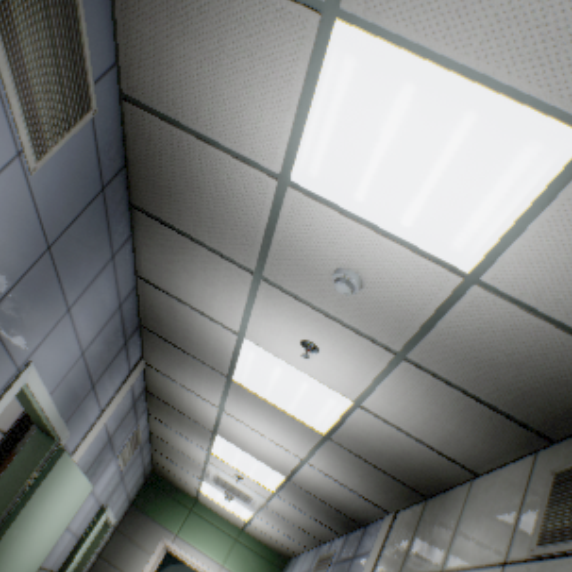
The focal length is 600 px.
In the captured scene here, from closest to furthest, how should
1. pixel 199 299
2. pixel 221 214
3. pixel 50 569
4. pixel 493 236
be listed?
pixel 493 236 < pixel 221 214 < pixel 199 299 < pixel 50 569

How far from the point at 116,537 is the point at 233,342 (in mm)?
7954

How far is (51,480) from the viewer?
5283mm

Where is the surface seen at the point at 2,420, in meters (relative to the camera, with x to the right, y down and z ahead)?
(-2.59, 1.20, 5.42)

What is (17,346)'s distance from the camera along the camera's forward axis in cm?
355

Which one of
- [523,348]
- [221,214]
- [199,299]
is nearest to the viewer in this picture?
[523,348]

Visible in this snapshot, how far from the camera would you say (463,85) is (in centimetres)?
210

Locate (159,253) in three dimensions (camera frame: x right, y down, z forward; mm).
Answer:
(-926, -245, 4291)

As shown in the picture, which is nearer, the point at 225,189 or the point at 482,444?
the point at 225,189

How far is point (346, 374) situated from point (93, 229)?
78.5 inches

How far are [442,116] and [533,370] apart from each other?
160 cm

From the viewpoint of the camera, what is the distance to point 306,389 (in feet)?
16.1

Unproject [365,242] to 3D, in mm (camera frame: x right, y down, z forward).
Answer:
(384, -230, 3054)

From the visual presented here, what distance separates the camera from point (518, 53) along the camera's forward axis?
192 cm

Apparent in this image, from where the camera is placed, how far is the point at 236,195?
128 inches

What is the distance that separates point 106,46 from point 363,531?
6093 mm

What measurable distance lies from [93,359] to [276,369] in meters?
1.53

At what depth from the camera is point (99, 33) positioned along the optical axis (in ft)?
8.58

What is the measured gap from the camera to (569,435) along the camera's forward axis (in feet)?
11.7

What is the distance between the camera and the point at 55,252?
3.36m

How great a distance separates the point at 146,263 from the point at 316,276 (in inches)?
63.0

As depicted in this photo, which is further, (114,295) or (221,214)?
(114,295)

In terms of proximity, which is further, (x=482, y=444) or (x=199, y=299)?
(x=199, y=299)
